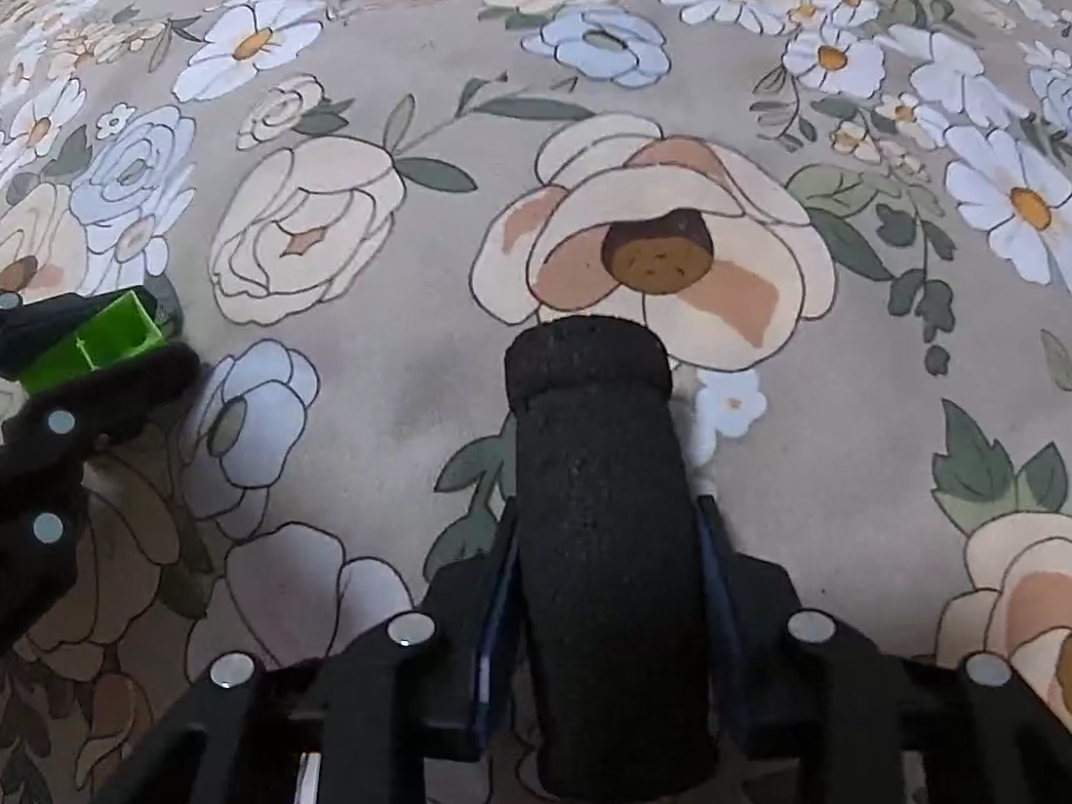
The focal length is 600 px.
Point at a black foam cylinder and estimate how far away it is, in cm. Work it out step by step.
Position in the image: (606, 523)
Opposite edges: (521, 567), (698, 551)
Apparent span = √((698 - 521)² + (567 - 551)²) = 178 px
Physical span ≈ 2.9 cm
Distance = focal length · physical span / apparent span = 600 · 2.9 / 178 = 9.8 cm
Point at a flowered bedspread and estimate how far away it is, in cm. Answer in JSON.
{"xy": [421, 64], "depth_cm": 18.3}
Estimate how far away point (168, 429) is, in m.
0.12
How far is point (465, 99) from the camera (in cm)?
17.3
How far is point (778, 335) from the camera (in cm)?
14.2
